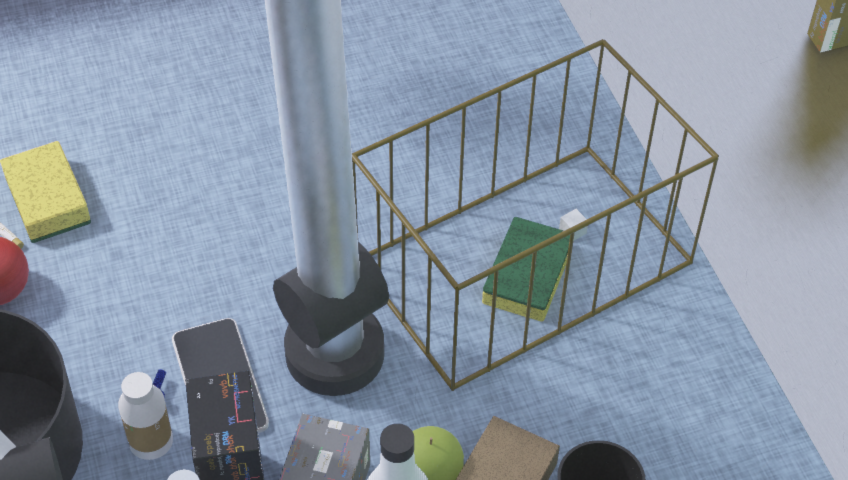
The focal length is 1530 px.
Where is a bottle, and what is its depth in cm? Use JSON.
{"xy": [145, 417], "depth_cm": 151.0}
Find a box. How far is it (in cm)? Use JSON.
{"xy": [224, 427], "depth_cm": 141.2}
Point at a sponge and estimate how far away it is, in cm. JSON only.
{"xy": [520, 271], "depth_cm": 168.8}
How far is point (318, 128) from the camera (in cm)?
133.0
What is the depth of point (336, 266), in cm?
148.0
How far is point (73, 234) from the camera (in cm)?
175.0
